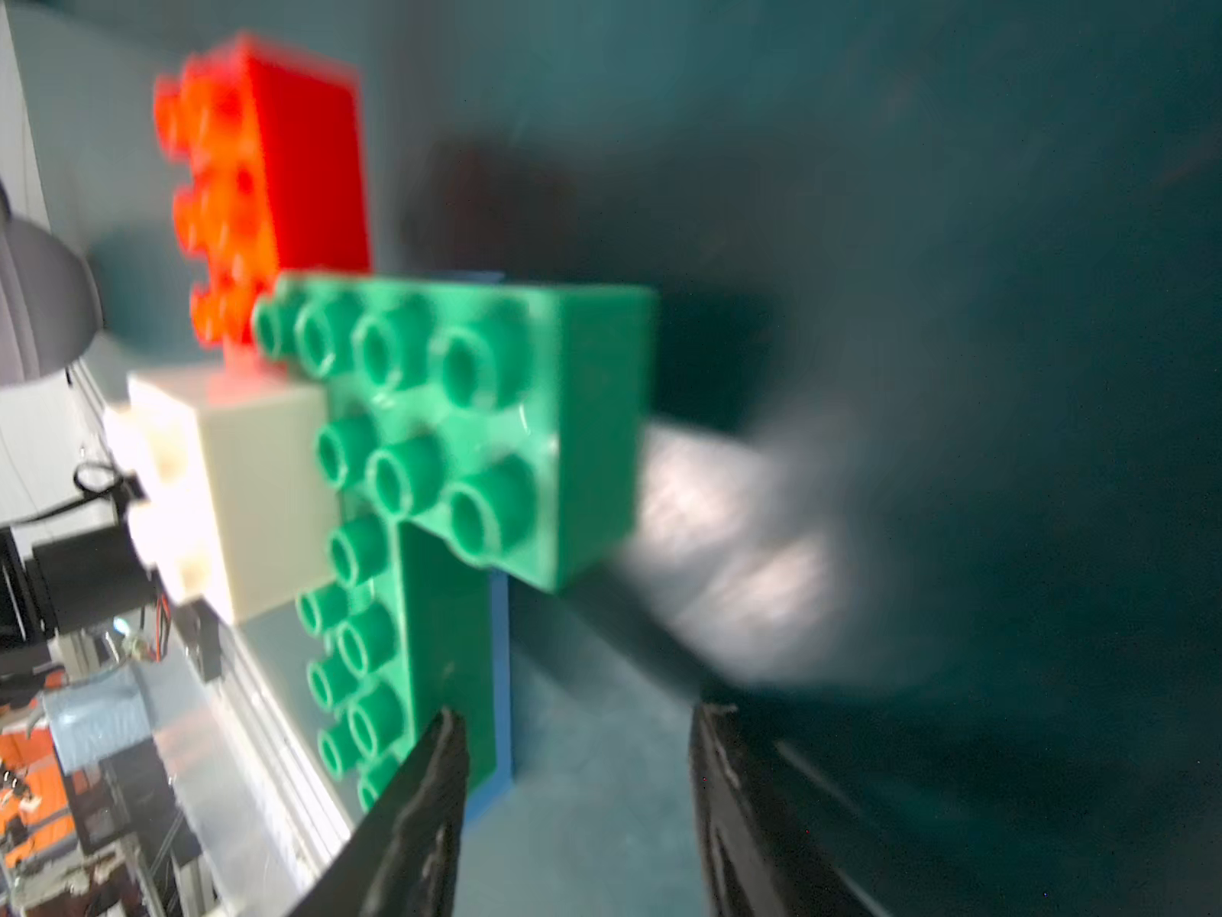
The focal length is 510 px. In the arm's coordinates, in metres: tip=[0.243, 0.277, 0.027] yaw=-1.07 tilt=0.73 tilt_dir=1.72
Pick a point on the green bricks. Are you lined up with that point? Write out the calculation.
Green bricks: at (479, 396)
Going straight down, the gripper lands at: (623, 687)
Gap right in the picture ≈ 0.004 m
Gap up in the picture ≈ 0.063 m
Picture right, in the arm's axes = (cos(yaw), sin(yaw)) = (cos(-1.07), sin(-1.07)) = (0.480, -0.877)
Picture up, in the arm's axes = (-sin(yaw), cos(yaw)) = (0.877, 0.480)
Move = gap right × picture right + gap up × picture up = 0.004 × (0.480, -0.877) + 0.063 × (0.877, 0.480) = (0.057, 0.027) m
Goal = tip + move = (0.243, 0.277) + (0.057, 0.027) = (0.300, 0.304) m
Distance to move = √(0.057² + 0.027²) = 0.063 m
Lined up (within 0.02 m)? 0.063 ≥ 0.02, so no
